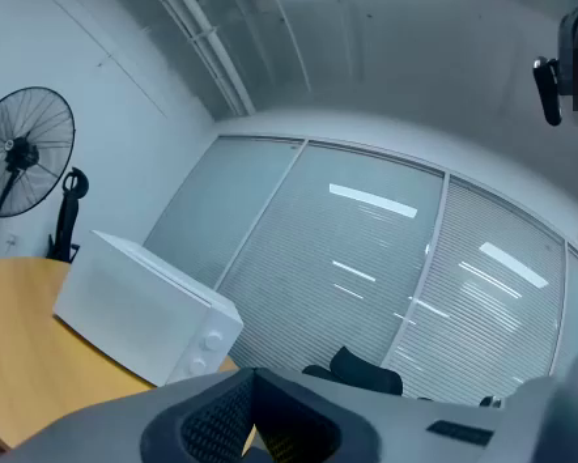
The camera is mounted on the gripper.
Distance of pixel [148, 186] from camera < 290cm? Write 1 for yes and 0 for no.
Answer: 1
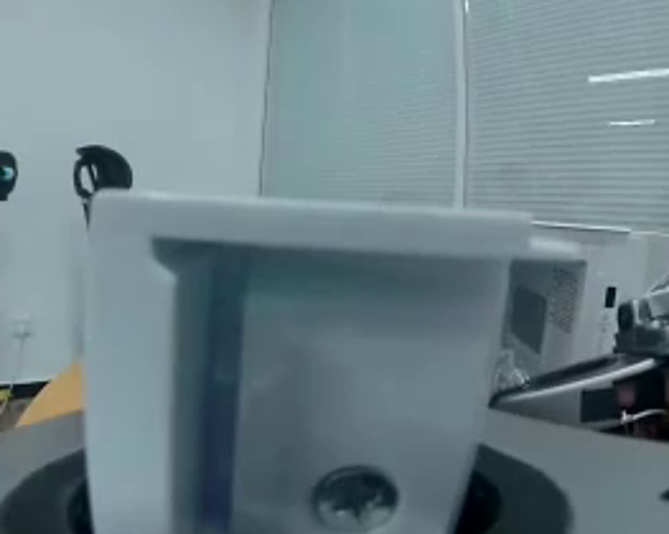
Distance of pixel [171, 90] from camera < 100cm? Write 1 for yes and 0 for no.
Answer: 0
